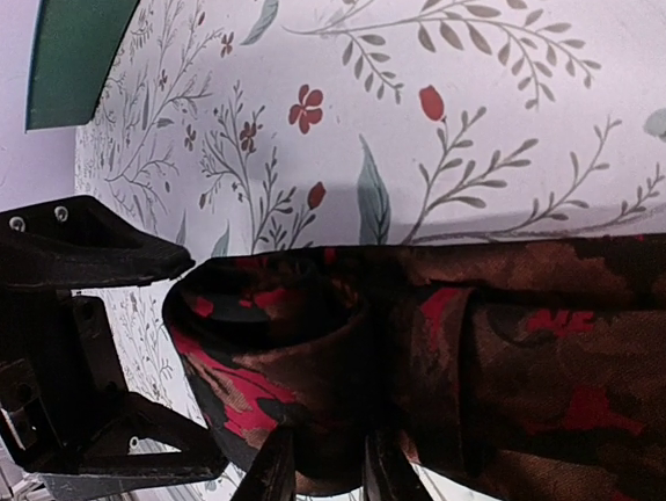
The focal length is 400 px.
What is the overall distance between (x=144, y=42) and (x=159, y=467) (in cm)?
27.6

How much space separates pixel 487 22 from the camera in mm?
77

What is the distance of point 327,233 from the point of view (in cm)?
12.4

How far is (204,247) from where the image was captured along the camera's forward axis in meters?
0.188

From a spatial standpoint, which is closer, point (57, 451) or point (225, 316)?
point (225, 316)

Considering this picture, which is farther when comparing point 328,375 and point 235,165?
point 235,165

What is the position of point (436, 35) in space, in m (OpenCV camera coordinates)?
(0.026, -0.054, 0.087)

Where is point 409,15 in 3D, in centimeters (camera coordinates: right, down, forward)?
(2.1, -6.2, 9.2)

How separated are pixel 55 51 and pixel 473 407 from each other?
0.388 metres

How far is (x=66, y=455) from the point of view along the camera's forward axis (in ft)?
0.393

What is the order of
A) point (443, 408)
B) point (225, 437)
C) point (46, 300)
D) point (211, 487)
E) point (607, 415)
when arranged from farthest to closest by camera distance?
point (211, 487) → point (46, 300) → point (225, 437) → point (443, 408) → point (607, 415)

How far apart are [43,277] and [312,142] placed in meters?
0.094

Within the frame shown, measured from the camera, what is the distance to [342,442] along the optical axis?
0.088 metres

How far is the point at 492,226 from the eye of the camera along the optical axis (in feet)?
0.277

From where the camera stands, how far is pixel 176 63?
0.655 feet

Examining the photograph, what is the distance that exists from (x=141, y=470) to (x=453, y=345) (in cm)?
11.4

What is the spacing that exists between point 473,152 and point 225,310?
2.73 inches

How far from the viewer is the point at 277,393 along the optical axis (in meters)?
0.084

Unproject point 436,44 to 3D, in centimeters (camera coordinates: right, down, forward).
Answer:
(2.6, -5.1, 8.8)

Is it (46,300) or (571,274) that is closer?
(571,274)

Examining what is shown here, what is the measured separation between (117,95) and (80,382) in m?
0.266

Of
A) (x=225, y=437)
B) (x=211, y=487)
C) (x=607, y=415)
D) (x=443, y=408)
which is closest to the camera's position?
(x=607, y=415)

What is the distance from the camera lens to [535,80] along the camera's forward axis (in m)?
0.072
